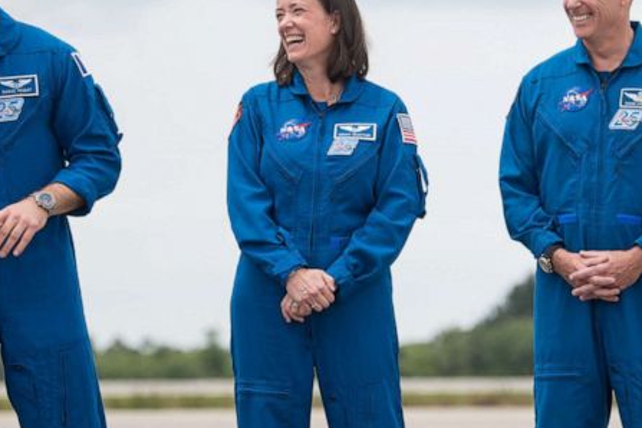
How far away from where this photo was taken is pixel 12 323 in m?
14.2

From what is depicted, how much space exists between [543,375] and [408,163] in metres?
0.95

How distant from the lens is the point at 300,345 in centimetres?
1462

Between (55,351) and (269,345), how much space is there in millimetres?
780

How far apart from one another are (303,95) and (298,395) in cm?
108

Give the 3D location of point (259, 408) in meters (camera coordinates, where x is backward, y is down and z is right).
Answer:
(-14.56, 0.68, -0.22)

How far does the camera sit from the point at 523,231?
14928mm

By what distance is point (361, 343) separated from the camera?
1454 centimetres

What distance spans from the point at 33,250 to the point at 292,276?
894 millimetres

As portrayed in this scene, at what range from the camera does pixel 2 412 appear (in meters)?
73.8

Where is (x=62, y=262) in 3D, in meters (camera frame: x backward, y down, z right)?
(-14.42, 0.17, -0.90)

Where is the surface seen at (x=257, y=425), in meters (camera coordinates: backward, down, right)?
(-14.57, 0.74, -0.22)

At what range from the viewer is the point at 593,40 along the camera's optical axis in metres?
15.0

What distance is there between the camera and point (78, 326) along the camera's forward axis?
14519mm

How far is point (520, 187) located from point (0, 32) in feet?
6.81

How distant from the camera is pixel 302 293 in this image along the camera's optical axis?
14.1 meters

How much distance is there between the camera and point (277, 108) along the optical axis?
48.9ft

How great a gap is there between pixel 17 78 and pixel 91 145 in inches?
15.0
